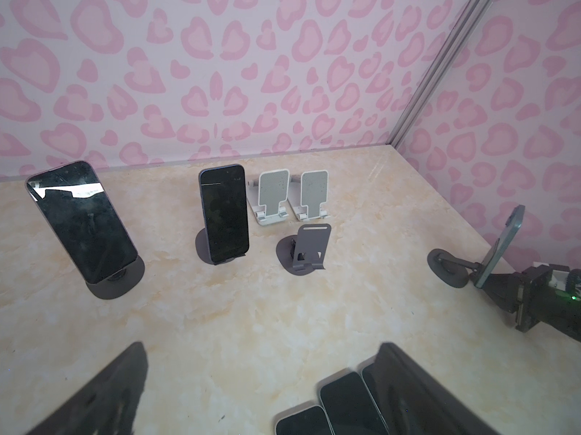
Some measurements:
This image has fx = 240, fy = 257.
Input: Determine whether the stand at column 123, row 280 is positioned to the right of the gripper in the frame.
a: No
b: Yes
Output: a
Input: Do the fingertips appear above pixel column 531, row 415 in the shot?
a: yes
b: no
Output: a
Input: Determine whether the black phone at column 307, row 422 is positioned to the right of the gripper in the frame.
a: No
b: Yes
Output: b
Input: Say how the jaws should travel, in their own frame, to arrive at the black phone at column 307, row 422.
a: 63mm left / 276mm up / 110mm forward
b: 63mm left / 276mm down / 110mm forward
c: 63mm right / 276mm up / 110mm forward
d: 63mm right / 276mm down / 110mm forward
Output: d
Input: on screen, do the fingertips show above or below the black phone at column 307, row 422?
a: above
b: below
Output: a
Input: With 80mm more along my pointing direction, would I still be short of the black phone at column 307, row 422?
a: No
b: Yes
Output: b
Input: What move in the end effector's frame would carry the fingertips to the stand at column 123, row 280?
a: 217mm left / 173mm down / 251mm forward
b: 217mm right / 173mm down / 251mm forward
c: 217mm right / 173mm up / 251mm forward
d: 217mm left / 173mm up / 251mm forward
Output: a
